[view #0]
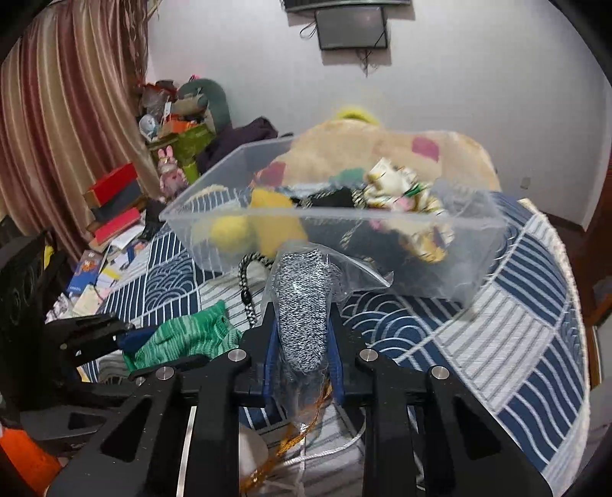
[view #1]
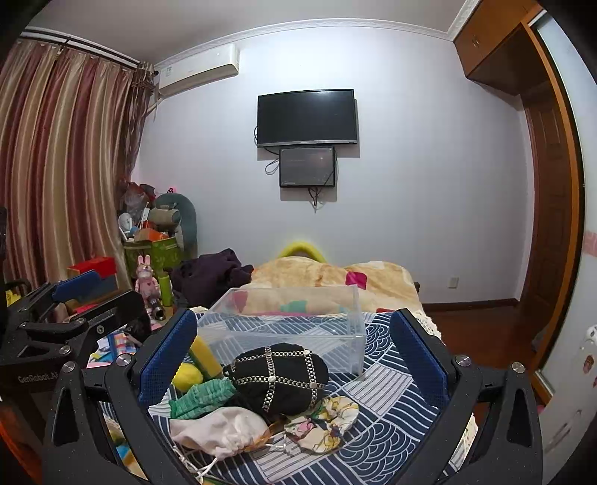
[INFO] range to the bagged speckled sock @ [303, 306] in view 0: 4 inches
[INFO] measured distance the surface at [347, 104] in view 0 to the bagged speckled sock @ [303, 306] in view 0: 59 inches
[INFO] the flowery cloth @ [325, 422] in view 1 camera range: 8 inches
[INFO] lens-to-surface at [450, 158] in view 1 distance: 53 inches
